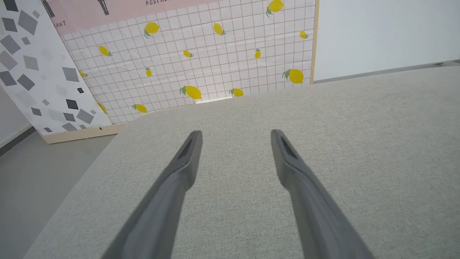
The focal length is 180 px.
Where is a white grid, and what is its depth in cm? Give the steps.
Position in the image: (222, 67)
Edges: (85, 79), (312, 32)
Apparent span = √((312 − 85)² + (79 − 32)²) = 232 px
Actual span ≈ 124.3 cm
Depth = focal length × actual span / apparent span = 180 × 124.3 / 232 = 96.4 cm
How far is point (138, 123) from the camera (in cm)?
49.1
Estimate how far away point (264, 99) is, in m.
0.464
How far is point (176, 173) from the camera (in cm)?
7.6
